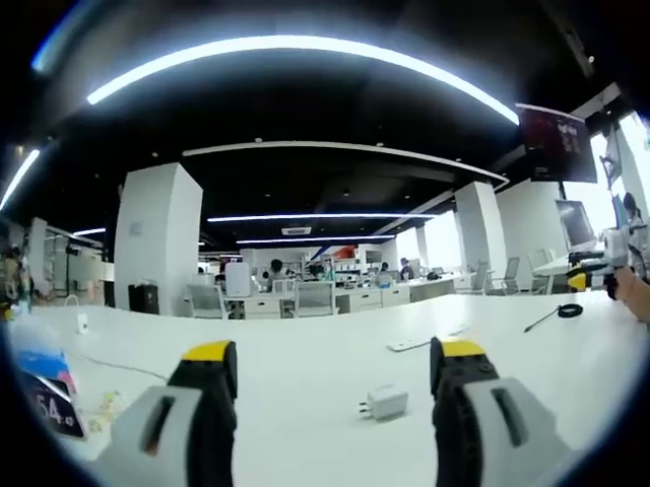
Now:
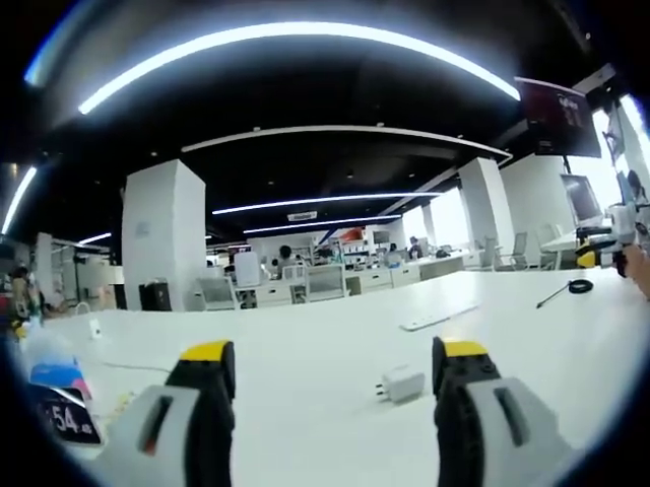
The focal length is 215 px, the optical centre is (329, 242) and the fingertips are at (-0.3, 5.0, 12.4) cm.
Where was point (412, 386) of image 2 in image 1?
[395, 405]
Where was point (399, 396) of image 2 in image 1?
[382, 414]
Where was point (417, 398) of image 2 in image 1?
[400, 416]
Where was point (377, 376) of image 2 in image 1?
[362, 395]
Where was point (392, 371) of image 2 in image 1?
[377, 390]
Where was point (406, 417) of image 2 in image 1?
[392, 433]
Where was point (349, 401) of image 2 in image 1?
[336, 417]
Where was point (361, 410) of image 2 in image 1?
[347, 426]
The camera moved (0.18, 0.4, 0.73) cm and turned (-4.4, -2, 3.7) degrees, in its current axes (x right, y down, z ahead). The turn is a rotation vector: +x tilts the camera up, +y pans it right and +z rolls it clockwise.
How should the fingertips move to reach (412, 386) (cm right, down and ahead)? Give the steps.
Match in image 1: (395, 405)
Lens distortion: too large to triangulate
Depth ~ 21.7 cm
Right of the camera ~ 10.7 cm
Down from the camera ~ 18.7 cm
From the fingertips = (right, down, depth) - fingertips = (10.7, 18.7, 21.7) - (-0.3, 5.0, 12.4) = (11.0, 13.7, 9.3) cm
Between the fingers? no
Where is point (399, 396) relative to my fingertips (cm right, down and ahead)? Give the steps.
Match in image 1: (382, 414)
Lens distortion: too large to triangulate
Depth ~ 21.4 cm
Right of the camera ~ 9.1 cm
Down from the camera ~ 19.9 cm
From the fingertips = (right, down, depth) - fingertips = (9.1, 19.9, 21.4) - (-0.3, 5.0, 12.4) = (9.4, 14.9, 9.0) cm
Between the fingers? no
